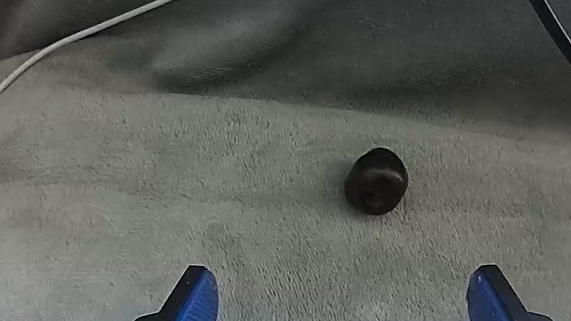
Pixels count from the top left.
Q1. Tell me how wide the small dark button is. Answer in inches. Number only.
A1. 0.9

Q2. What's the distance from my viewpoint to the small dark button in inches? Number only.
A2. 6.2

